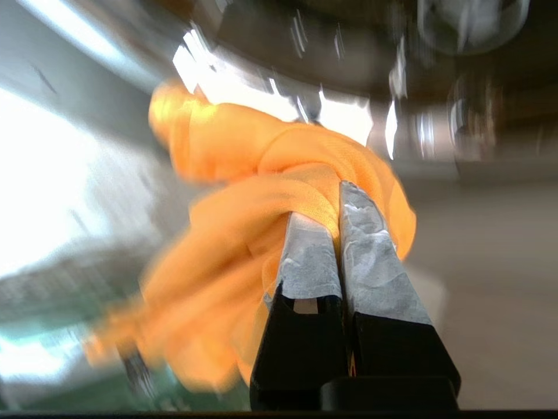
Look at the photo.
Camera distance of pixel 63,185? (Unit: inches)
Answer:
23.0 in
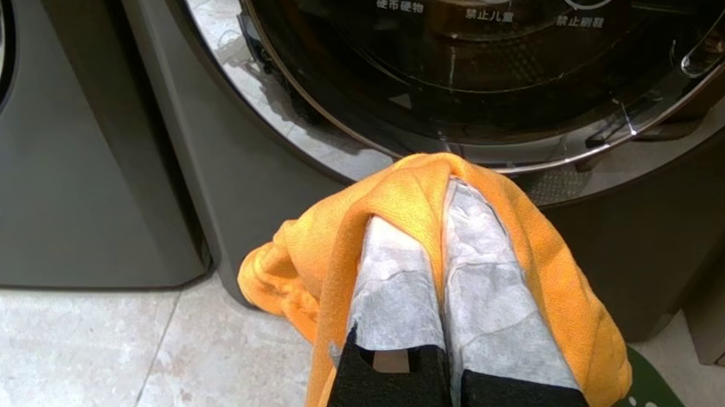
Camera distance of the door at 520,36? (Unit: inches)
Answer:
18.7 in
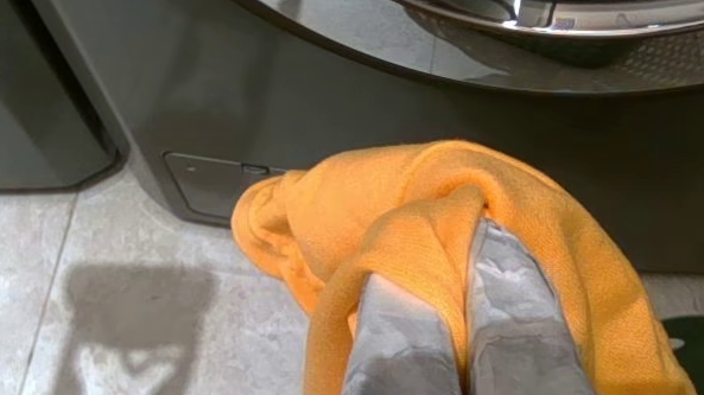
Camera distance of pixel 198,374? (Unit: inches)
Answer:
28.2 in
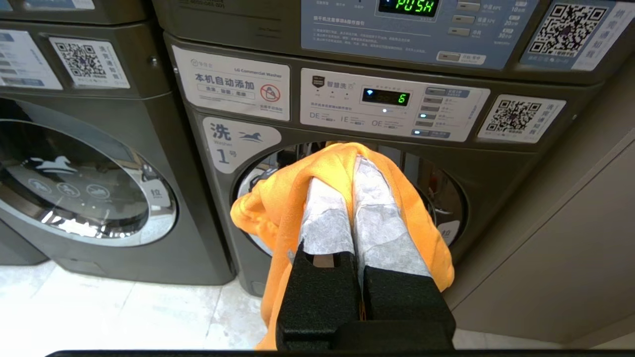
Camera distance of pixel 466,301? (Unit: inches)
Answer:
40.8 in
